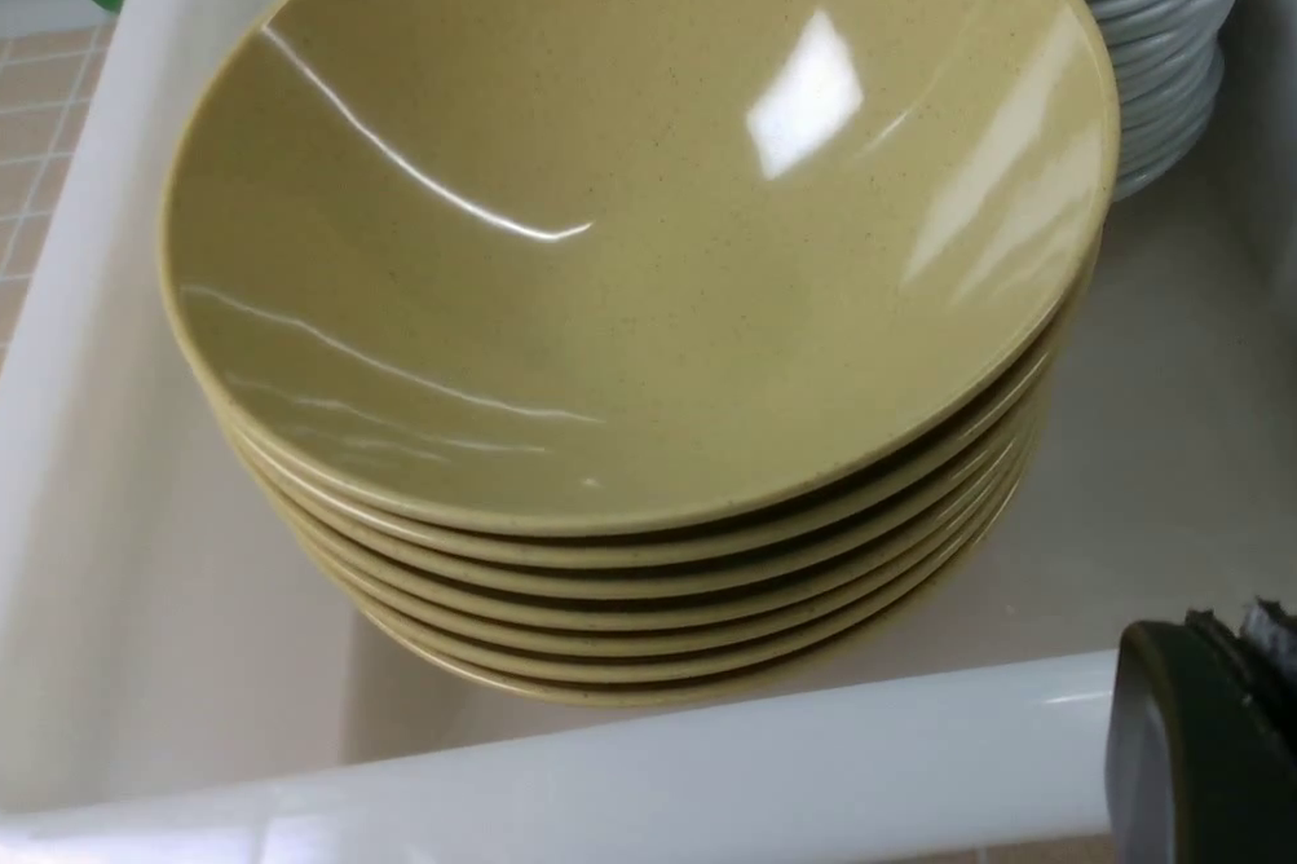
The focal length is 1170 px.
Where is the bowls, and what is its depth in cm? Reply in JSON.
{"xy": [643, 269], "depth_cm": 36.0}
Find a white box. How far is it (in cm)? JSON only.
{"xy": [720, 774], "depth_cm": 21.4}
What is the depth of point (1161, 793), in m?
0.094
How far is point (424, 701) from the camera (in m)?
0.369
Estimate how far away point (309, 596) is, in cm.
36.1
